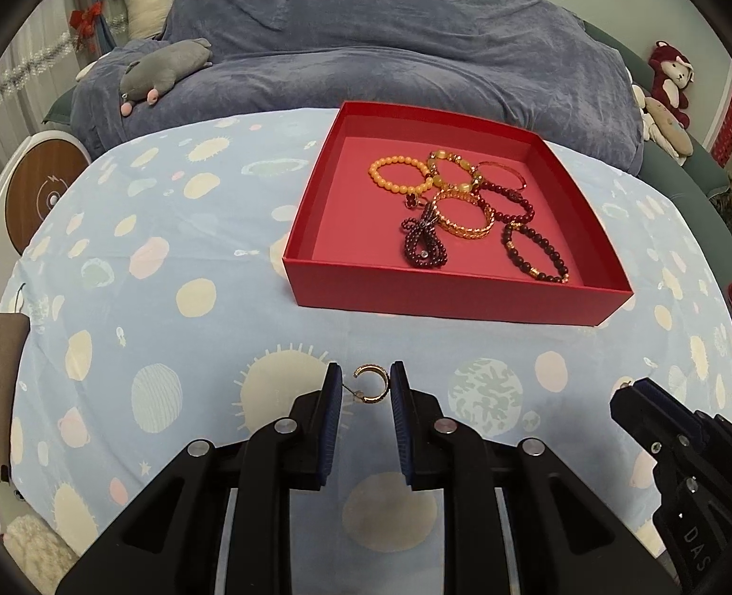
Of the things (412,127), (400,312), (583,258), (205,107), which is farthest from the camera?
(205,107)

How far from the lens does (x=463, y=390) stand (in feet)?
0.535

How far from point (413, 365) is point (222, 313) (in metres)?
0.131

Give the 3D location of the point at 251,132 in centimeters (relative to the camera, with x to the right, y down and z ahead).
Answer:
(-15.7, -22.5, 33.1)

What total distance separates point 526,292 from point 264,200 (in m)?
0.228

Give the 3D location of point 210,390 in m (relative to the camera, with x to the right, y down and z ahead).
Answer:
(-0.096, 0.058, 0.155)

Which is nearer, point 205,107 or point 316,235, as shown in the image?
point 316,235

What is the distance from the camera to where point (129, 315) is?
177 mm

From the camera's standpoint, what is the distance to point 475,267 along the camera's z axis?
0.213 m

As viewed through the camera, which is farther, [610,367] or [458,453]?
[610,367]

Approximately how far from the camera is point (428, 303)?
173 mm

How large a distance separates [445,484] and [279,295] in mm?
160

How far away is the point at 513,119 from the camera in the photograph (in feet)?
2.217

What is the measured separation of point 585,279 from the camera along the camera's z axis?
0.204 metres

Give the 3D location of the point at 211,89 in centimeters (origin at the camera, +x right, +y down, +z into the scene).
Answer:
(-47.3, -63.4, 62.9)

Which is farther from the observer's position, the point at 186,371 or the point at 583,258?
the point at 583,258

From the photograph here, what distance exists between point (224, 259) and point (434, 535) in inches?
9.35

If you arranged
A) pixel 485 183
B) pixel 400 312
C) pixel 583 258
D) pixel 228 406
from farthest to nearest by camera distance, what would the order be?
pixel 485 183
pixel 583 258
pixel 400 312
pixel 228 406

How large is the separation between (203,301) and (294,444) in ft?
0.506

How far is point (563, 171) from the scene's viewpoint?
0.230 m

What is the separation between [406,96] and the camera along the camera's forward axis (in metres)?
0.660

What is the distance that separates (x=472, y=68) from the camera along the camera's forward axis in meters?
0.746

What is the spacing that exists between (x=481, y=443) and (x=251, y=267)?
19.1 cm
